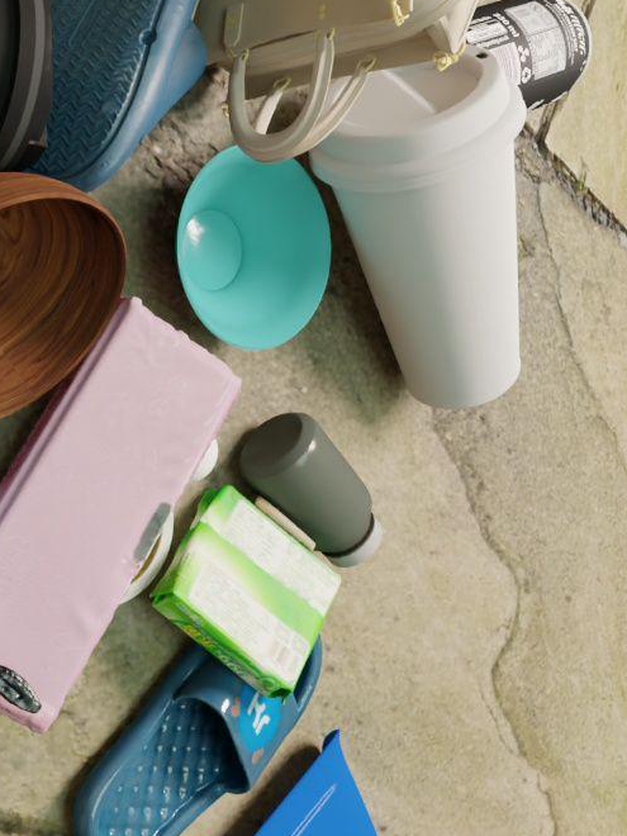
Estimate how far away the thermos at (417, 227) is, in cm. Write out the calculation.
Opposite edges: (374, 71), (511, 385)
Physical size parallel to the image plane ~ 22.5 cm
Size in pixels = sqrt((511 - 374)**2 + (385 - 71)**2) = 343 px
Focal length ~ 1160 px
Distance = focal length * physical size / size in pixels = 1160 * 22.5 / 343 = 76.1 cm
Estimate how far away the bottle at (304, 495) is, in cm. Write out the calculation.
Opposite edges: (255, 427), (368, 558)
Physical size parallel to the image plane ~ 11.4 cm
Size in pixels = sqrt((368 - 255)**2 + (558 - 427)**2) = 173 px
Distance = focal length * physical size / size in pixels = 1160 * 11.4 / 173 = 76.4 cm
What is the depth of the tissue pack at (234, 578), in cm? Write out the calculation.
Opposite edges: (182, 539), (314, 644)
Physical size parallel to the image plane ~ 10.6 cm
Size in pixels = sqrt((314 - 182)**2 + (644 - 539)**2) = 169 px
Distance = focal length * physical size / size in pixels = 1160 * 10.6 / 169 = 72.8 cm
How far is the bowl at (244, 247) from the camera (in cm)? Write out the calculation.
Opposite edges: (239, 147), (239, 348)
Physical size parallel to the image plane ~ 12.2 cm
Size in pixels = 348 - 147 = 201 px
Distance = focal length * physical size / size in pixels = 1160 * 12.2 / 201 = 70.4 cm
